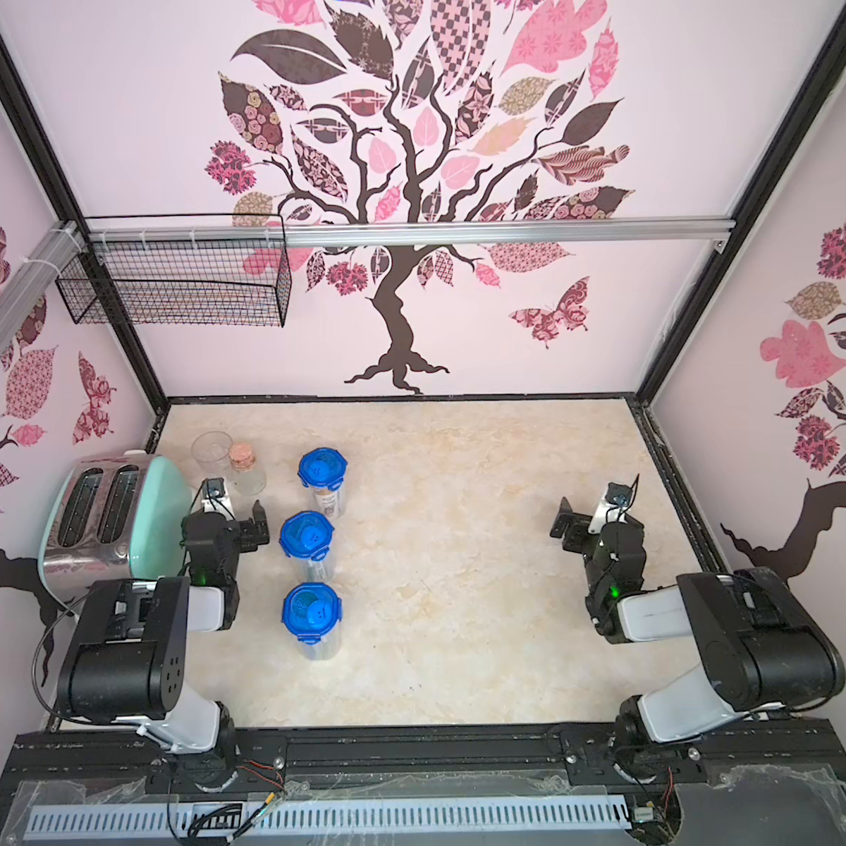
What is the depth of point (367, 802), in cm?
72.5
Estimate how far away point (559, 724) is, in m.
0.777
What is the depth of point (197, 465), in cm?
103.0
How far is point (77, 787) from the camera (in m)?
0.737
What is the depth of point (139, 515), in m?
0.820
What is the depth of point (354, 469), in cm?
111.3
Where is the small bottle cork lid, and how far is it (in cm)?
(242, 456), 99.1 cm
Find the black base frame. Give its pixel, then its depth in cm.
(550, 760), 76.4 cm
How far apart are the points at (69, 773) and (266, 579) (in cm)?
39.5
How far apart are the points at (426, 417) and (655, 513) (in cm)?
52.1
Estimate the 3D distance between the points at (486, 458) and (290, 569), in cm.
48.4
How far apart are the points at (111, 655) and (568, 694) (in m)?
0.680
